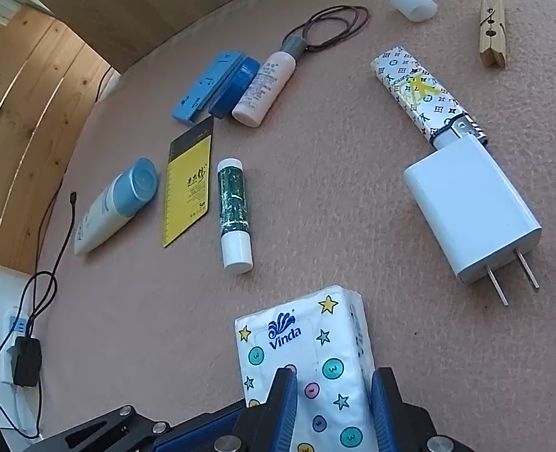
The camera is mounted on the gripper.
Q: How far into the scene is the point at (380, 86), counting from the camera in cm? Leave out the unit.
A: 16.7
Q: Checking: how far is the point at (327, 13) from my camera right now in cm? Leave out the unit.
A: 22.1
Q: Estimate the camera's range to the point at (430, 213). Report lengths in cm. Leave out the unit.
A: 10.7
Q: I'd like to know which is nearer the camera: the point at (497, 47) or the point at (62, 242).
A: point at (497, 47)
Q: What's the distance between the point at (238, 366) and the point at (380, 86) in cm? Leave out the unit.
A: 15.8
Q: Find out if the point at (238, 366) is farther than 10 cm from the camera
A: Yes
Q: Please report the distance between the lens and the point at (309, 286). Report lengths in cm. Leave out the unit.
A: 15.1
